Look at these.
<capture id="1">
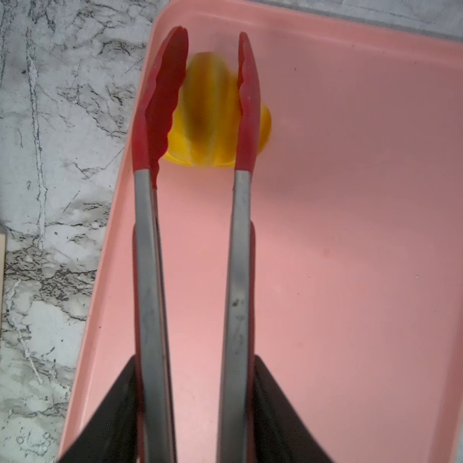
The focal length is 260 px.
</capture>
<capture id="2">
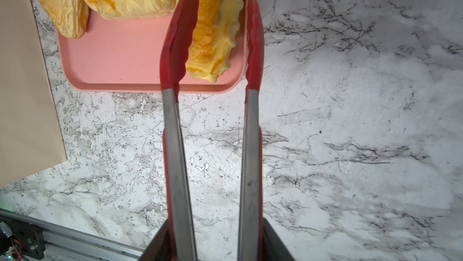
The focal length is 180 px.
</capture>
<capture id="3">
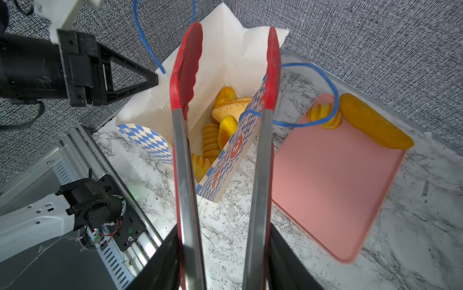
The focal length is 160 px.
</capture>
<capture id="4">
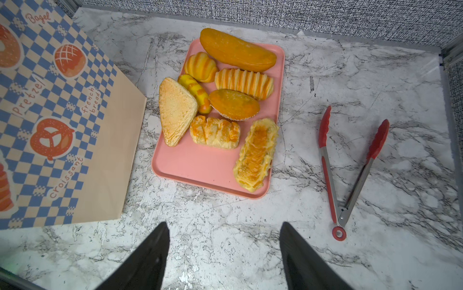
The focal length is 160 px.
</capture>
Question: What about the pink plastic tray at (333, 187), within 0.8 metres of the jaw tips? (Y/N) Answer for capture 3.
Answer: Y

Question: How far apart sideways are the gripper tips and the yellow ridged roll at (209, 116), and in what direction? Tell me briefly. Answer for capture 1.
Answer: About 0.010 metres right, I think.

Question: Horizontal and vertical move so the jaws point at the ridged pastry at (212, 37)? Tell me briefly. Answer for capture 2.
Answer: Just 0.003 metres left and 0.077 metres up.

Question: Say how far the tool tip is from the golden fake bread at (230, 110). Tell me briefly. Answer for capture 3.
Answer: Distance is 0.352 metres.

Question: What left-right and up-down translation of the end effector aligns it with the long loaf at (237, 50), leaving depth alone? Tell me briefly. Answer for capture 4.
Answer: The offset is 0.037 metres right and 0.091 metres up.

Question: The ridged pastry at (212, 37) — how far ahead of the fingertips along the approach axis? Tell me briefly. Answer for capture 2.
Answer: 0.134 metres.

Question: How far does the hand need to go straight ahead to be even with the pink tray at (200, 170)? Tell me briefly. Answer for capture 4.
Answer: 0.237 metres forward.

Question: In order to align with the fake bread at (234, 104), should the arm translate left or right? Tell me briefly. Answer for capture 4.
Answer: From what I can see, right.

